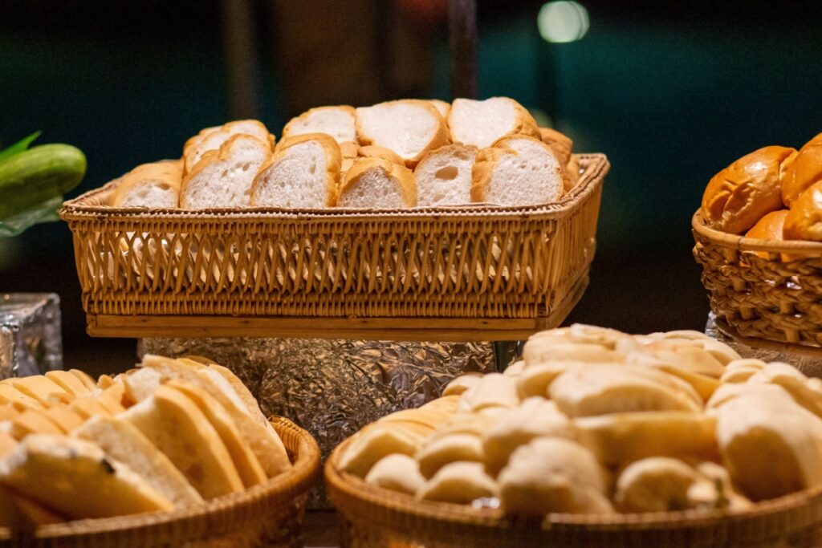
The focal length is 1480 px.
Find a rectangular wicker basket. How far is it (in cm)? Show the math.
Position in the image: (335, 265)
Endpoints: (80, 274), (590, 261)
Span in pixels = sqrt((590 - 80)**2 + (274 - 261)**2) = 510 px
Actual span ~ 41.6 cm
Distance = focal length * actual span / span in pixels = 1480 * 41.6 / 510 = 120.7 cm
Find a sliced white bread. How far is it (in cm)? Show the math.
Position in the image: (140, 457)
Endpoints: (89, 420), (197, 502)
Span in pixels = sqrt((197 - 89)**2 + (502 - 420)**2) = 136 px
Actual span ~ 8.9 cm
Distance = focal length * actual span / span in pixels = 1480 * 8.9 / 136 = 96.9 cm
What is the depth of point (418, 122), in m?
1.376
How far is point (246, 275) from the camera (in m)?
1.219
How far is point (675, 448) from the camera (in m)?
0.910
